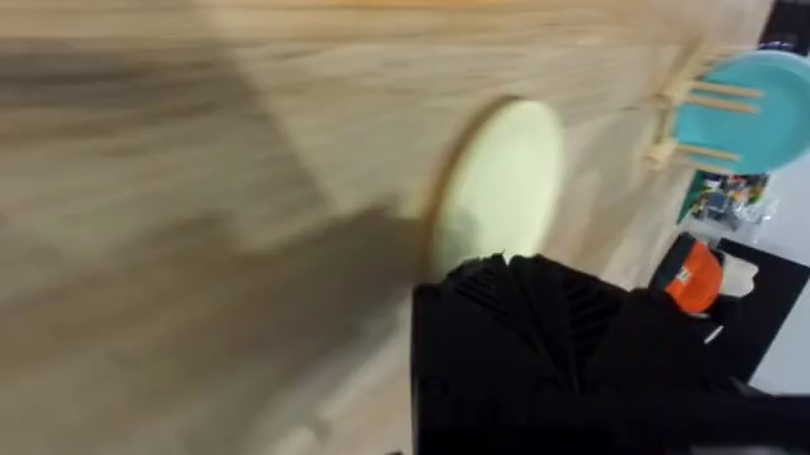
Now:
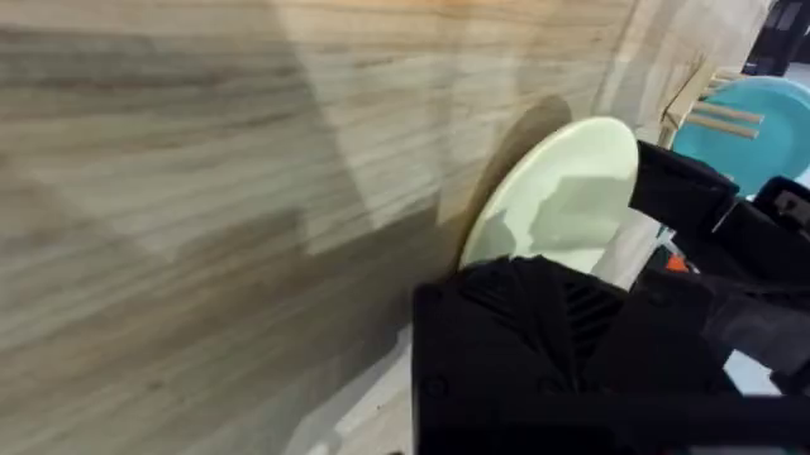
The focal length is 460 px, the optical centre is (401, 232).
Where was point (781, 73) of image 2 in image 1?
[803, 49]
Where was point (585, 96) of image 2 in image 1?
[551, 80]
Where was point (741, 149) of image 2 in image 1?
[743, 126]
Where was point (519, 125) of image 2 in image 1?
[476, 110]
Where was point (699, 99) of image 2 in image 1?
[695, 78]
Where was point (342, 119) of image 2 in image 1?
[272, 107]
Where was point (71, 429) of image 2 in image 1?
[34, 388]
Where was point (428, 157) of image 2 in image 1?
[374, 142]
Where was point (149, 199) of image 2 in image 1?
[85, 181]
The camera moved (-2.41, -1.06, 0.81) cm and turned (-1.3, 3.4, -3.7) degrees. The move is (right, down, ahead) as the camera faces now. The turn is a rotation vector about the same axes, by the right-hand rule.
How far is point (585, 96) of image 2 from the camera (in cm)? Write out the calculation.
Same point in image 1: (551, 80)
Lens distortion: small
With the camera's turn undone = (551, 80) rotated by (1.3, -3.4, 3.7) degrees = (532, 80)
Disparity in x = 532 - 585 = -53 px
Pixels from centre = 532 - 401 = 131 px
Depth = (focal length · move right - pixels from centre · move ahead) / disparity = (460 · (-2.41) - 131 · 0.81) / (-53) = (-1108.6 - 106.11) / (-53) = -1214.71 / (-53) = 22.9 cm
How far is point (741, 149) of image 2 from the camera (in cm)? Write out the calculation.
Same point in image 1: (743, 126)
Lens distortion: small
With the camera's turn undone = (743, 126) rotated by (1.3, -3.4, 3.7) degrees = (710, 140)
Disparity in x = 710 - 741 = -31 px
Pixels from centre = 710 - 401 = 309 px
Depth = (focal length · move right - pixels from centre · move ahead) / disparity = (460 · (-2.41) - 309 · 0.81) / (-31) = (-1108.6 - 250.29) / (-31) = -1358.89 / (-31) = 43.8 cm
